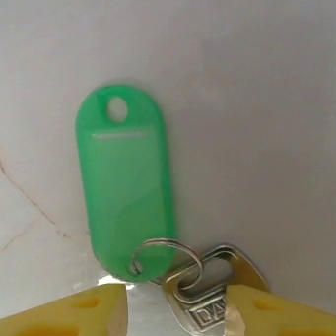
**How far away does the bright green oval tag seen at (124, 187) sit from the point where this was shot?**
Approximately 3.6 inches.

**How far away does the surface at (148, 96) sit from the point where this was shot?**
Approximately 3.4 inches.

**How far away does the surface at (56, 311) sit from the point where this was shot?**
Approximately 3.0 inches.

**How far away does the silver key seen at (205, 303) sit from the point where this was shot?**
Approximately 3.8 inches.

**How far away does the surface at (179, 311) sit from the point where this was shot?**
Approximately 3.9 inches.

